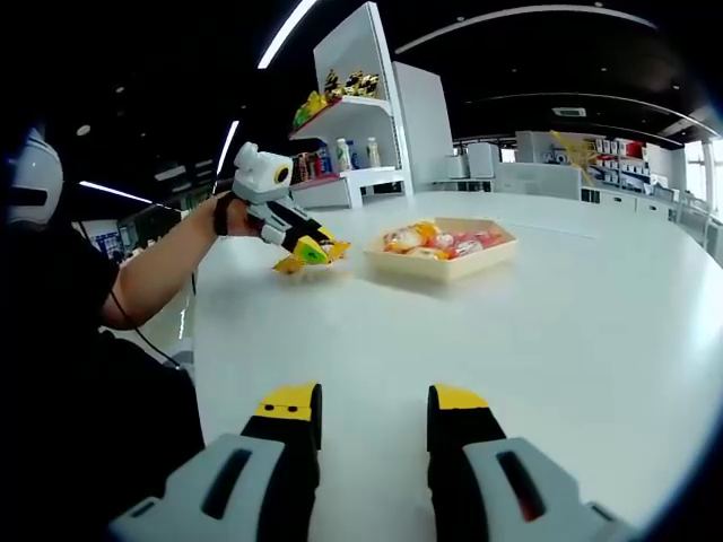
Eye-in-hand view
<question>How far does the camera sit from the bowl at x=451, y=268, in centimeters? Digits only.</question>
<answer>23.6</answer>
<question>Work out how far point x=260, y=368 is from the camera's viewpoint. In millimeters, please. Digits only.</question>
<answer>166</answer>
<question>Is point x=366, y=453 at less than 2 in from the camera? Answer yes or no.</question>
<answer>No.</answer>
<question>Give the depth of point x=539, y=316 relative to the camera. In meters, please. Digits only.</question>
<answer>0.166</answer>
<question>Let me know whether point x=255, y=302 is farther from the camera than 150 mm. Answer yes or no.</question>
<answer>Yes.</answer>
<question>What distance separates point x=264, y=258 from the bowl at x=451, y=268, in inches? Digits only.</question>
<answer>15.8</answer>
